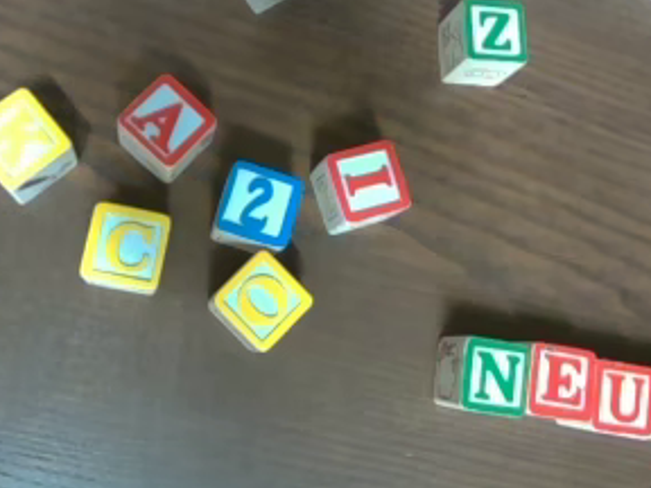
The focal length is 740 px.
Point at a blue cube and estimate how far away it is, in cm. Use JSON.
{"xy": [256, 206], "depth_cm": 29.4}
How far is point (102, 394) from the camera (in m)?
0.30
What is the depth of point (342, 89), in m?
0.34
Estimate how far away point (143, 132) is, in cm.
29.0
